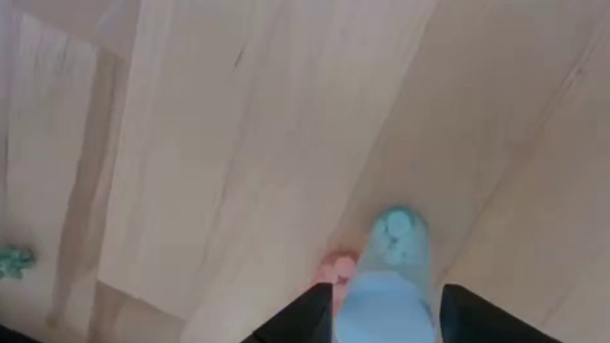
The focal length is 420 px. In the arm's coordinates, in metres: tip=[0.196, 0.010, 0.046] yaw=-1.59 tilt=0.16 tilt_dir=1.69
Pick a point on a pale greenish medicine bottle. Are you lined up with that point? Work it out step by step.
Pale greenish medicine bottle: at (385, 300)
Where the gripper would land: (389, 306)
Offset right in the picture ≈ -0.001 m
Offset up in the picture ≈ 0.003 m
Picture right, in the arm's axes = (cos(yaw), sin(yaw)) = (cos(-1.59), sin(-1.59)) = (-0.019, -1.000)
Picture up, in the arm's axes = (-sin(yaw), cos(yaw)) = (1.000, -0.019)
Move = offset right · picture right + offset up · picture up = -0.001 · (-0.019, -1.000) + 0.003 · (1.000, -0.019) = (0.003, 0.001) m
Goal = tip + move = (0.196, 0.010) + (0.003, 0.001) = (0.199, 0.011) m
Distance to move = √(0.003² + 0.001²) = 0.003 m
Lined up (within 0.02 m)? 0.003 < 0.02, so yes
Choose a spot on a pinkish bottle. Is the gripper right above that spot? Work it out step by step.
Pinkish bottle: at (336, 270)
Where the gripper would land: (389, 306)
Offset right in the picture ≈ -0.025 m
Offset up in the picture ≈ -0.020 m (as if seen from straight overhead; perspective puts the point's pixel above the landing spot)
Picture right, in the arm's axes = (cos(yaw), sin(yaw)) = (cos(-1.59), sin(-1.59)) = (-0.019, -1.000)
Picture up, in the arm's axes = (-sin(yaw), cos(yaw)) = (1.000, -0.019)
Move = offset right · picture right + offset up · picture up = -0.025 · (-0.019, -1.000) + (-0.020) · (1.000, -0.019) = (-0.020, 0.025) m
Goal = tip + move = (0.196, 0.010) + (-0.020, 0.025) = (0.176, 0.035) m
Distance to move = √((-0.020)² + 0.025²) = 0.032 m
Lined up (within 0.02 m)? 0.032 ≥ 0.02, so no
